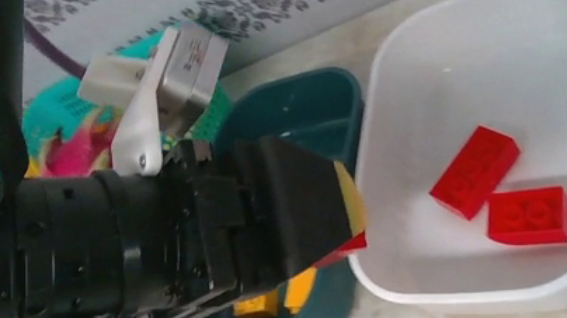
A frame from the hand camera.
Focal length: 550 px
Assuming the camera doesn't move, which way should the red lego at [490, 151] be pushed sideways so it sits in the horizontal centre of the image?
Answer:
Left.
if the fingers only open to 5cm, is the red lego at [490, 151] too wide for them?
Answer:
No.
